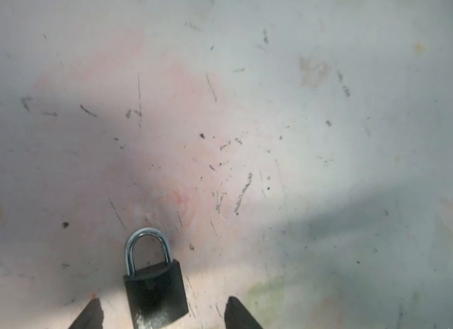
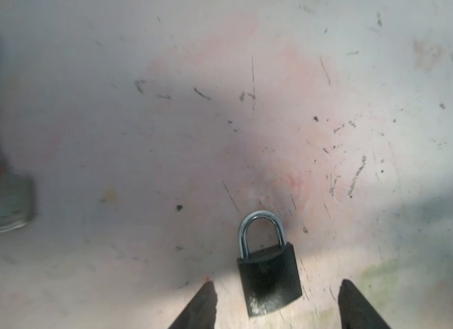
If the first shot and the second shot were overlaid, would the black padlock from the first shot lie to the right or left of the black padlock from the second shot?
left

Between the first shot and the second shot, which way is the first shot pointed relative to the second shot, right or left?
right

